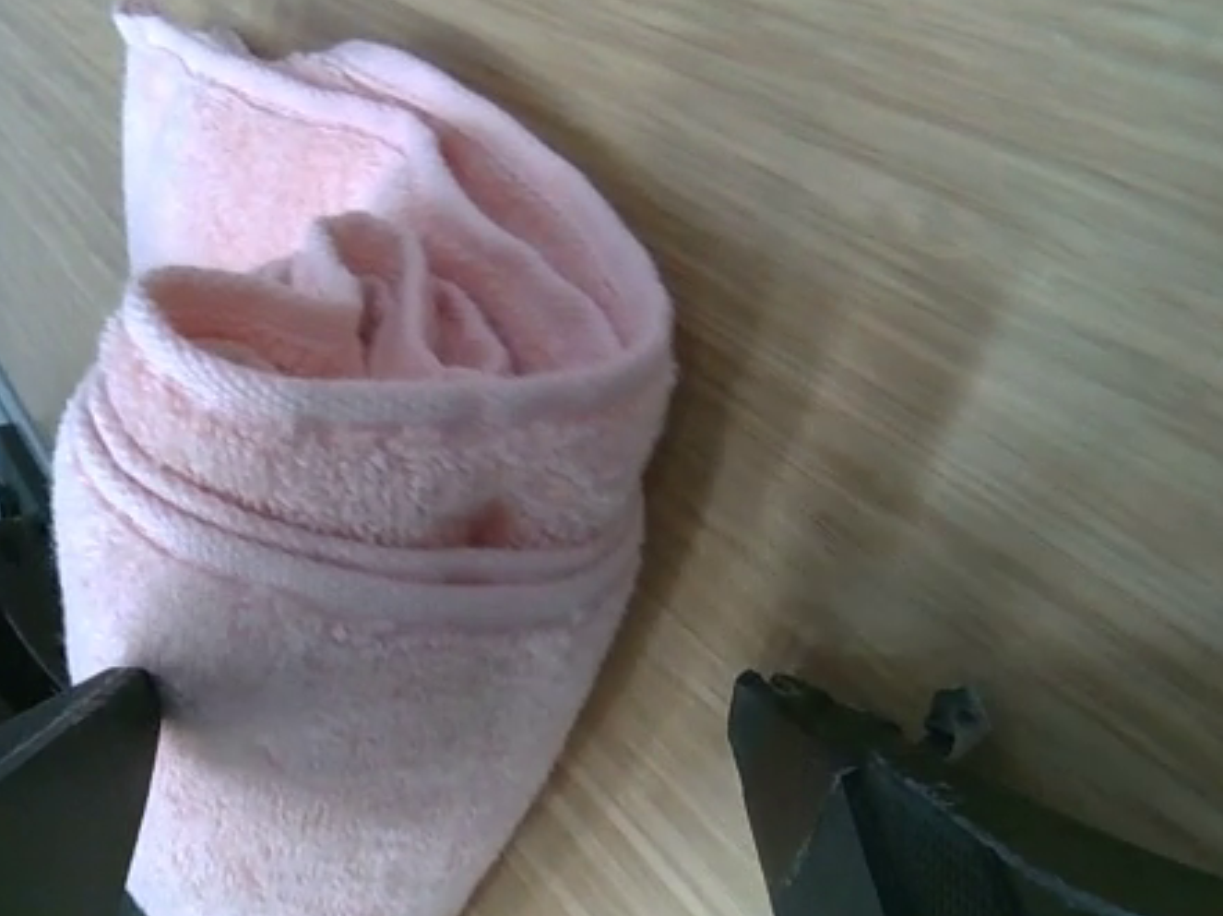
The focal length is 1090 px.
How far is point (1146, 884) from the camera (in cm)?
8.1
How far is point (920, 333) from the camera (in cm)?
12.1
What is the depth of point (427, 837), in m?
0.17
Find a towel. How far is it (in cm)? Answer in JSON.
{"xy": [363, 422], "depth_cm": 12.5}
